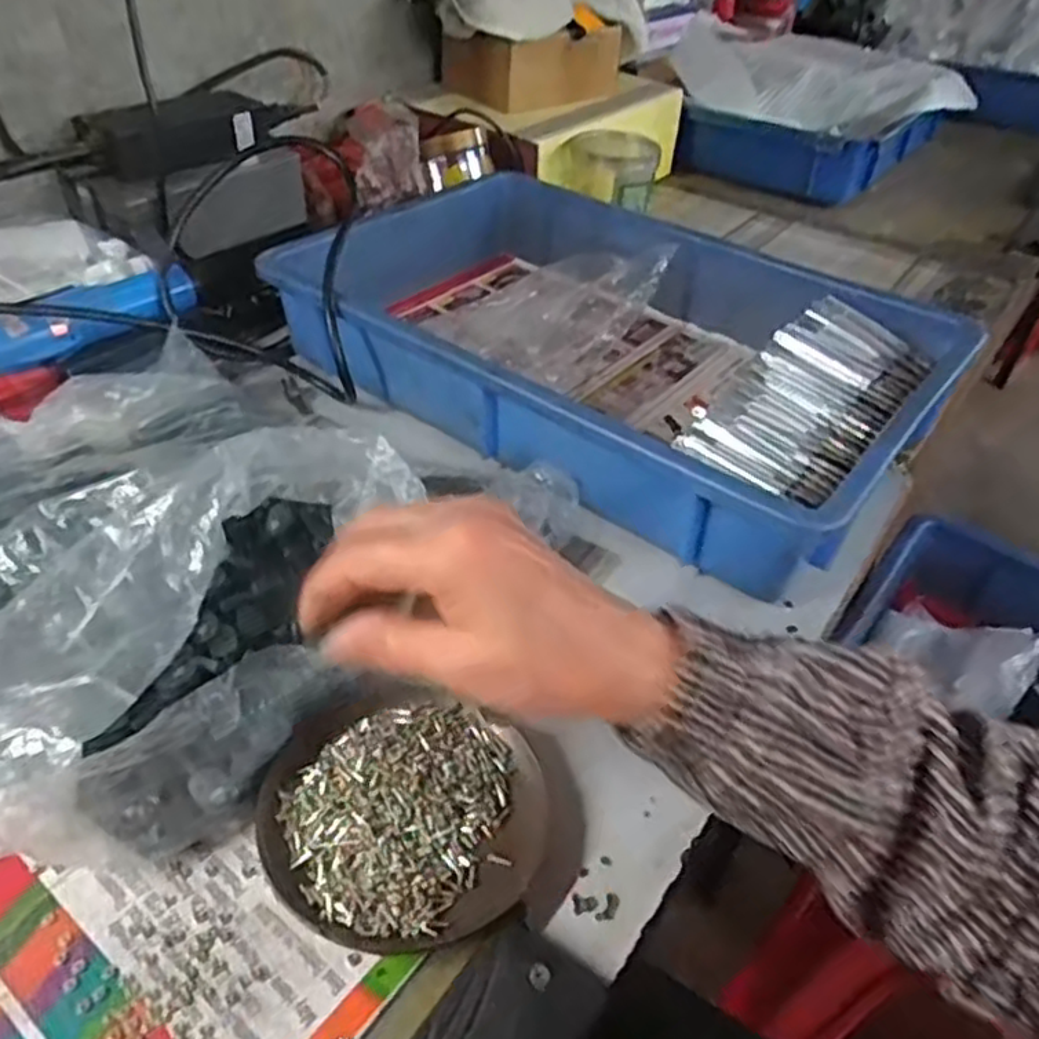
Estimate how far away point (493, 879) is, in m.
0.33
